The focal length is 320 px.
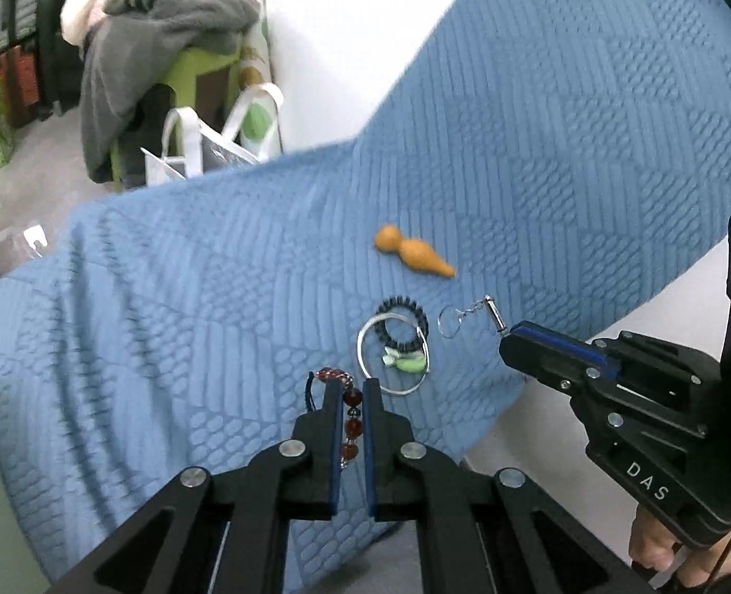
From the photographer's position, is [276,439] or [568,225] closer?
[276,439]

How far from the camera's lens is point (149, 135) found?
584mm

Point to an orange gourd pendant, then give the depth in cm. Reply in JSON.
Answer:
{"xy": [414, 258], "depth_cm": 30.6}

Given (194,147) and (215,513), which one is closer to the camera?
(215,513)

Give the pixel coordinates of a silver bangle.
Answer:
[391,355]

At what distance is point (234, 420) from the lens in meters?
0.183

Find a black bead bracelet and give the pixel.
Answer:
[401,321]

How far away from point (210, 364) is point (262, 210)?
0.154 meters

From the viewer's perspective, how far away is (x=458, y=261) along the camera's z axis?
323mm

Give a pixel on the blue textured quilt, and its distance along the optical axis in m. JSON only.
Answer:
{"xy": [198, 300], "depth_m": 0.214}

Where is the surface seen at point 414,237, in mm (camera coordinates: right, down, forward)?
(52, -63, 334)

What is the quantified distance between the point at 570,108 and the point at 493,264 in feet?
0.582

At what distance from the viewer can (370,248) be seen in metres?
0.314

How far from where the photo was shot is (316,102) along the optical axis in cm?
56.6

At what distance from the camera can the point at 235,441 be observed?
0.176 m

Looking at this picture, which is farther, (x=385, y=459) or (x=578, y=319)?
(x=578, y=319)

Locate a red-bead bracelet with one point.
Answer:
(352, 425)

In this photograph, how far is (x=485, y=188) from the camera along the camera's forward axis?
29.1 centimetres

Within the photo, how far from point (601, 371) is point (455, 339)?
7.33 inches

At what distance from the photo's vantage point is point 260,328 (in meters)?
0.225

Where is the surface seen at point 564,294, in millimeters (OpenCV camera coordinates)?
(187, -3, 260)

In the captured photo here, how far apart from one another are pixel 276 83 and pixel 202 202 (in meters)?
0.583
